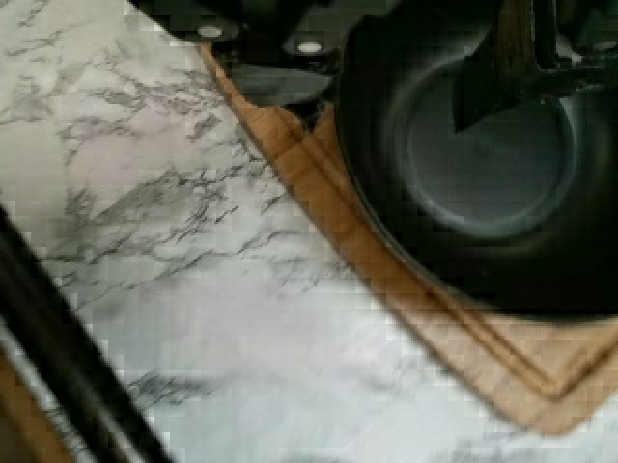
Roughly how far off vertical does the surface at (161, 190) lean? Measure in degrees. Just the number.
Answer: 90
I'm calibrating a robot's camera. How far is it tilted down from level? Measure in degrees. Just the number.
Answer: 81
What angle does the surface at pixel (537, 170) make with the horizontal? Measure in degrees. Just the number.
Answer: 0
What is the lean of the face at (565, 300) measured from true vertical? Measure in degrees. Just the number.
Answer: 18
